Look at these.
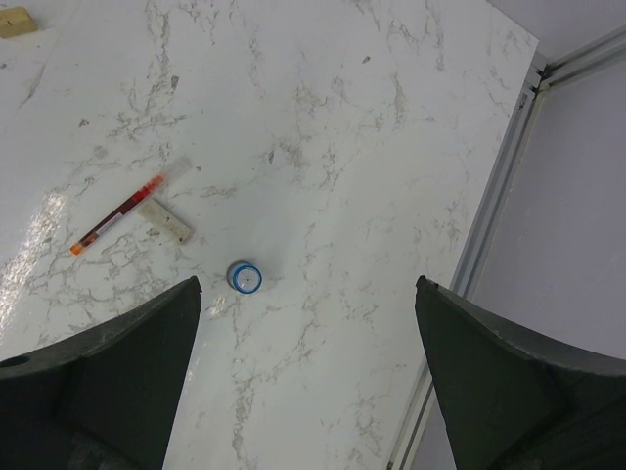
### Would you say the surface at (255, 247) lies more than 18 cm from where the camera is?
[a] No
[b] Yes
[b]

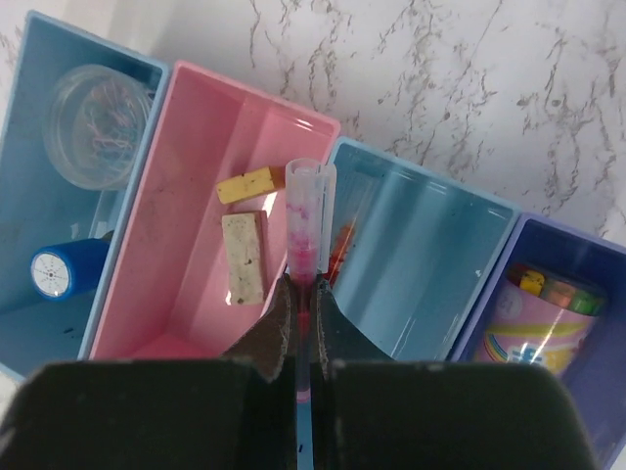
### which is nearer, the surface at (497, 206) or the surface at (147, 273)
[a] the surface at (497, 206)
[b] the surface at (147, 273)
[a]

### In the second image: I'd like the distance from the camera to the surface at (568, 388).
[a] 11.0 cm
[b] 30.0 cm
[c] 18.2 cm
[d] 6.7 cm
[c]

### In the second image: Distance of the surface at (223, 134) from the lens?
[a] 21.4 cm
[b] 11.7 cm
[a]

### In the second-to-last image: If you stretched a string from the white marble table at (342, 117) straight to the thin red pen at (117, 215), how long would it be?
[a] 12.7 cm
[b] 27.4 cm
[b]

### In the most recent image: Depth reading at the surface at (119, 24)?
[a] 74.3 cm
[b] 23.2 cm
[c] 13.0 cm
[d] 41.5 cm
[b]

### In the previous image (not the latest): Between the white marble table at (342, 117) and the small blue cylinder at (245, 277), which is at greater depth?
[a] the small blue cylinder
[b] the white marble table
[b]

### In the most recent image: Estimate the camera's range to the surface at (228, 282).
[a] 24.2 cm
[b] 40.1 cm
[a]

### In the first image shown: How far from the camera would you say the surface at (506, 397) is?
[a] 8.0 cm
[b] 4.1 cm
[a]

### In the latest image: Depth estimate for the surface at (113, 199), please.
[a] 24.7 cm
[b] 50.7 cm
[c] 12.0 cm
[a]

